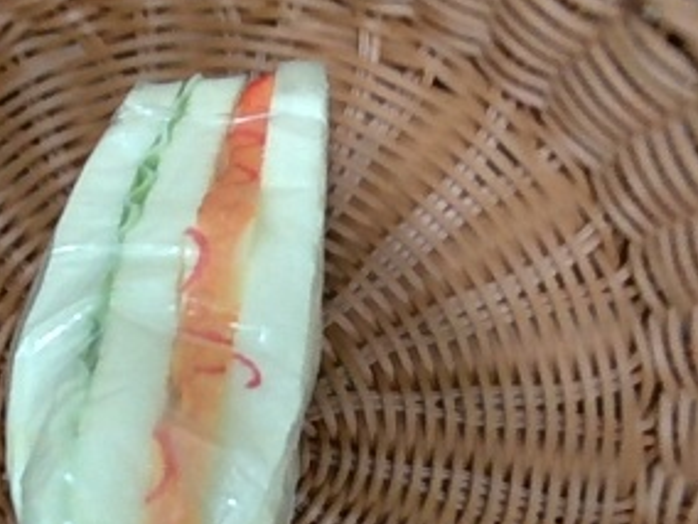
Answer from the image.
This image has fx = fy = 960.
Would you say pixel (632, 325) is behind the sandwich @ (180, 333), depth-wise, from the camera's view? yes
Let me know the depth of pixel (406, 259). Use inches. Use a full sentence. From the lens, pixel (406, 259) is about 9.6 inches away.
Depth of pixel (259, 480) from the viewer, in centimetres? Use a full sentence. The range from the camera to pixel (259, 480) is 14.5 centimetres.
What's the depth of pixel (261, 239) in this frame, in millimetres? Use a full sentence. The camera sees pixel (261, 239) at a depth of 167 millimetres.
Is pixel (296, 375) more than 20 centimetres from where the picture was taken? no
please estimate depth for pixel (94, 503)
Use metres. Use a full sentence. The camera sees pixel (94, 503) at a depth of 0.134 metres.
